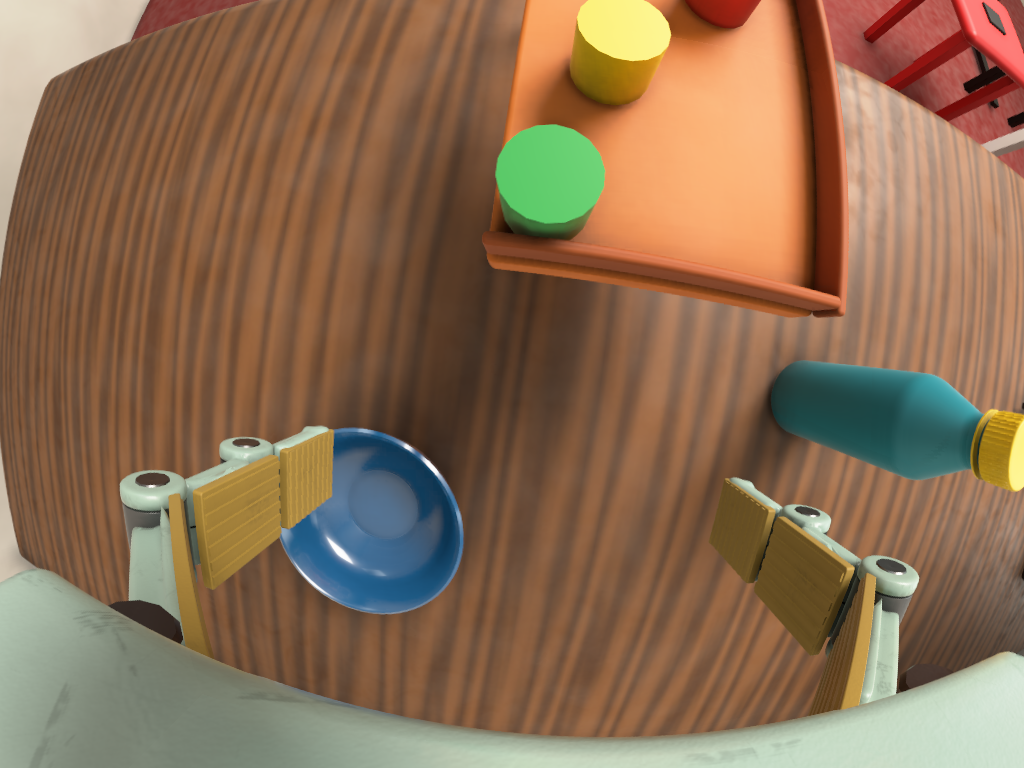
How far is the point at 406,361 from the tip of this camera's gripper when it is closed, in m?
0.152

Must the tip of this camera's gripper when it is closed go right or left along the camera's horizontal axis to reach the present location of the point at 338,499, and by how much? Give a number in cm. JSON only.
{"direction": "left", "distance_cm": 13.2}

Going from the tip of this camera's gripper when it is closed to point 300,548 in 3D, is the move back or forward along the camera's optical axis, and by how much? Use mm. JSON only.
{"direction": "forward", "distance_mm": 87}

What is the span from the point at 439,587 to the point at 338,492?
0.102 metres

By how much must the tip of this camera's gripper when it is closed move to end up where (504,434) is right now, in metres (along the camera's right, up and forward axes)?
(-0.012, 0.013, 0.116)

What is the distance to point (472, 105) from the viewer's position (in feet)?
0.947

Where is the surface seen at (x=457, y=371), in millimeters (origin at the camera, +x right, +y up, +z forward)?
(-37, 8, 307)

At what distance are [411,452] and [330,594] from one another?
12.4cm

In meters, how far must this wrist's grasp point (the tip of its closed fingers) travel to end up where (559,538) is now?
0.141

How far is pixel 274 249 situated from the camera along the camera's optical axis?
303 mm

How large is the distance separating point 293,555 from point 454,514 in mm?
122

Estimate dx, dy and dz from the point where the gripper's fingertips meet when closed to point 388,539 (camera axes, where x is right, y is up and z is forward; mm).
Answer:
(-97, -66, 119)

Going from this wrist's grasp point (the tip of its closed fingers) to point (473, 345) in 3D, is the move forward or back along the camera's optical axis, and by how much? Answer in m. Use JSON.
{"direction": "forward", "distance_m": 0.111}

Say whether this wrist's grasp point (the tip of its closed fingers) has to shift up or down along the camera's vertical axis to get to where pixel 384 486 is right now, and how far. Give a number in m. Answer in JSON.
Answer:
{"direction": "down", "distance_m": 0.025}

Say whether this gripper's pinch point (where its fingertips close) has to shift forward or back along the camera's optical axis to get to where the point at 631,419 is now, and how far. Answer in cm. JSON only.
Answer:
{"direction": "forward", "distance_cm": 11.2}

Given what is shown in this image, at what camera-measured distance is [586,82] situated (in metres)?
0.150

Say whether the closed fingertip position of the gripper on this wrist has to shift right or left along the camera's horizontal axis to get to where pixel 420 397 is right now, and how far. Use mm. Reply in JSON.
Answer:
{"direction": "left", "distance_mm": 69}

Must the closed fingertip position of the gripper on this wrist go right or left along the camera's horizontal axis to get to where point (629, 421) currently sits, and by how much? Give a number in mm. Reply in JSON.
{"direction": "right", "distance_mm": 74}

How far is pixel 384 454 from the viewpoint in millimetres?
301

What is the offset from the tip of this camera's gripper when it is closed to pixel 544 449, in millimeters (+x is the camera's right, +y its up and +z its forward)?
(16, 2, 116)
